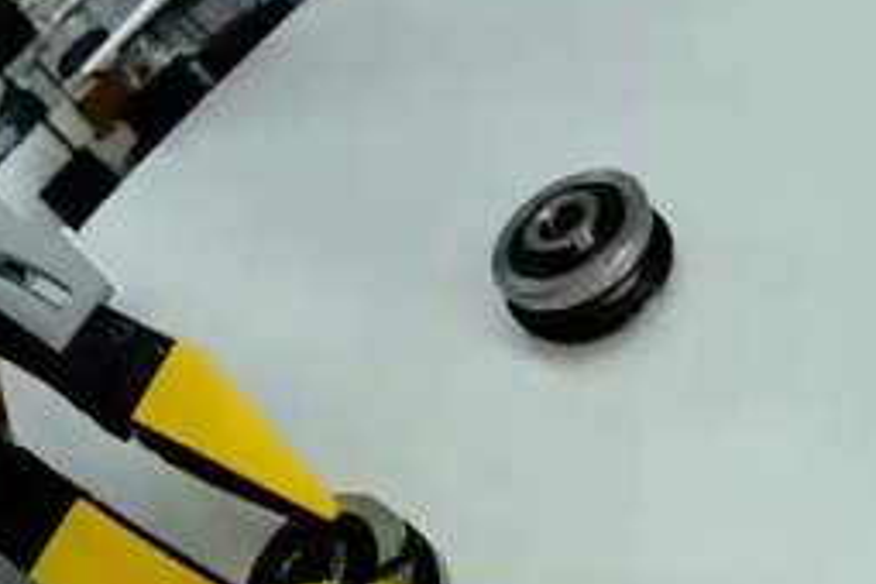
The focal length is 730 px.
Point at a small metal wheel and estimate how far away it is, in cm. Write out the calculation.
Position in the image: (589, 249)
Edges: (510, 305), (653, 210)
Size in pixels = sqrt((653 - 510)^2 + (305 - 210)^2) = 172 px
Real size ≈ 3.9 cm
Depth = focal length * real size / size in pixels = 730 * 3.9 / 172 = 16.6 cm
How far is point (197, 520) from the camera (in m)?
0.20
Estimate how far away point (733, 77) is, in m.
0.19
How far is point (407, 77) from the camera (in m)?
0.36
